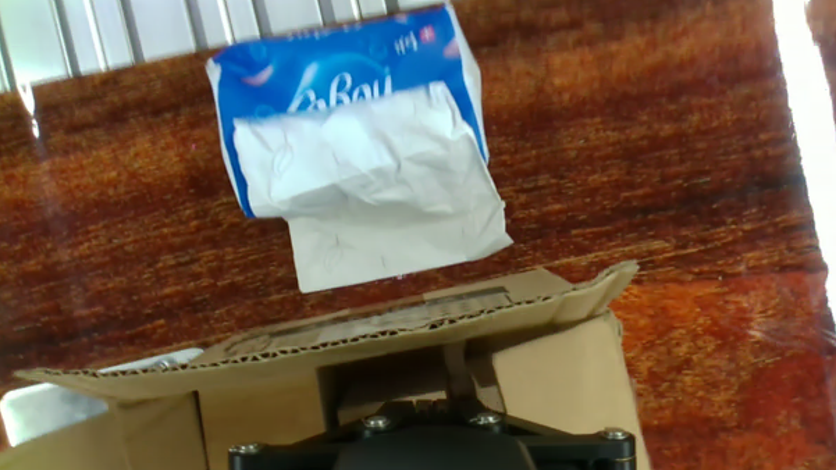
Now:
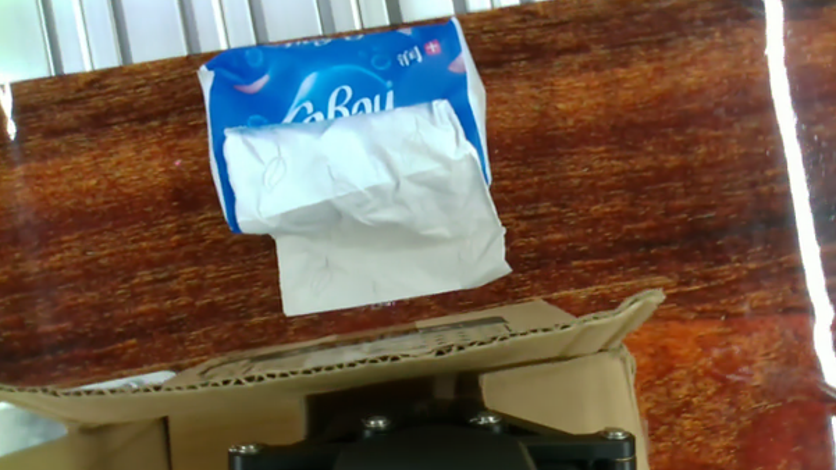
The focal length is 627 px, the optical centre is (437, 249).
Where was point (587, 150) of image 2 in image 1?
[583, 123]
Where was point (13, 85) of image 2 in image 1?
[34, 86]
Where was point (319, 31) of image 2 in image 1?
[319, 19]
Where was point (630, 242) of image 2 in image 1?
[628, 209]
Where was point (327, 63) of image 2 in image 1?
[327, 53]
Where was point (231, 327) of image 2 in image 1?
[251, 305]
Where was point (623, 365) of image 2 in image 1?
[612, 329]
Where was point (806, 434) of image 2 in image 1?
[805, 386]
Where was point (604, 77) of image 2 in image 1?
[598, 51]
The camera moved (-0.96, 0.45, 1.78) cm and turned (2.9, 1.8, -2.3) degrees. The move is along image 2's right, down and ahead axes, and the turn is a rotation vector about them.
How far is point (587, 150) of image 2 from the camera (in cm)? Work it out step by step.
Same point in image 1: (583, 123)
Lens distortion: small
With the camera's turn undone = (583, 123) rotated by (-2.9, -1.8, 2.3) degrees = (565, 162)
Disparity in x = 565 - 587 = -22 px
Pixels from centre = 565 - 437 = 128 px
Depth = (focal length × move right - pixels from centre × move ahead) / disparity = (627 × (-0.96) - 128 × 1.78) / (-22) = (-601.92 - 227.84) / (-22) = -829.76 / (-22) = 37.7 cm
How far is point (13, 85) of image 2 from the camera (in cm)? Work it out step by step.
Same point in image 1: (34, 86)
Lens distortion: small
With the camera's turn undone = (34, 86) rotated by (-2.9, -1.8, 2.3) degrees = (17, 100)
Disparity in y = 100 - 85 = 15 px
Pixels from centre = 100 - 249 = -149 px
Depth = (focal length × move down - pixels from centre × move ahead) / disparity = (627 × 0.45 - (-149) × 1.78) / 15 = (282.15 - (-265.22)) / 15 = 547.37 / 15 = 36.5 cm
